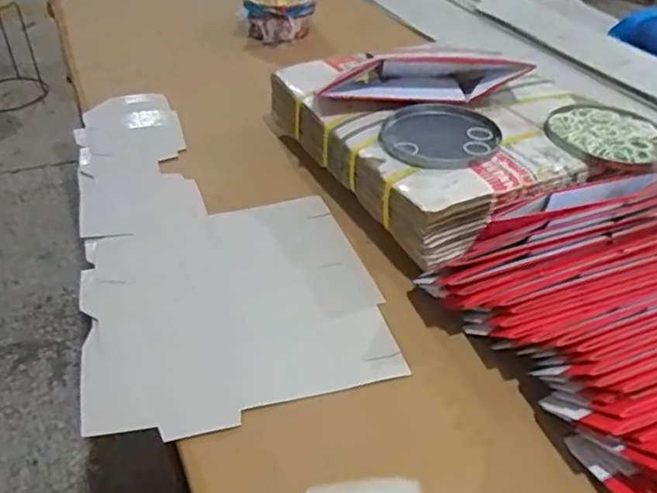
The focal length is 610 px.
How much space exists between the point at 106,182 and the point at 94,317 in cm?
33.1

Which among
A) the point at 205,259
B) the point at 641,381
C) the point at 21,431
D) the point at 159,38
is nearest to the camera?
the point at 641,381

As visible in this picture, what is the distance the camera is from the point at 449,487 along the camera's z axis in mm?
625

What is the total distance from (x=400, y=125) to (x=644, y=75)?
0.78 meters

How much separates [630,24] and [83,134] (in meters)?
1.89

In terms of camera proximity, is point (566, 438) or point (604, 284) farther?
point (604, 284)

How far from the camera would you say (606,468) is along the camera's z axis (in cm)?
62.4

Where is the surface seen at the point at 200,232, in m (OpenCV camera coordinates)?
(-0.197, -0.022, 0.928)

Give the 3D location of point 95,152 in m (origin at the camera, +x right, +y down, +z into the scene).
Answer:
(-0.437, -0.177, 1.121)

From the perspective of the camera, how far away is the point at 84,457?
141.3 cm

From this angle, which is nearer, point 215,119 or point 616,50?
point 616,50

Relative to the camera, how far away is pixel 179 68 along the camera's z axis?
173.4 centimetres

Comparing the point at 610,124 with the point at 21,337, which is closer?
the point at 610,124

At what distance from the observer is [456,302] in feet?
2.48

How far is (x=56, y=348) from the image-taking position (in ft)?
5.56

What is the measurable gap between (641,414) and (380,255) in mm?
401

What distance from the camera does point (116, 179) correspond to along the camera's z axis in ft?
3.40

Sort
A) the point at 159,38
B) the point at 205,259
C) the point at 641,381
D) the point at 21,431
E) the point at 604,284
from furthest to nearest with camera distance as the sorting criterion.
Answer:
the point at 159,38 > the point at 21,431 > the point at 205,259 > the point at 604,284 > the point at 641,381

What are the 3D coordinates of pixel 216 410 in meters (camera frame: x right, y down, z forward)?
(-0.123, 0.180, 0.662)

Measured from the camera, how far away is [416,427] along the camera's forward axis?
2.199 feet

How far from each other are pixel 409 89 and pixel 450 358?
460mm

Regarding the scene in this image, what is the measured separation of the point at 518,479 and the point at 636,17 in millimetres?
2029

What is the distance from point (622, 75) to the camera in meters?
1.44
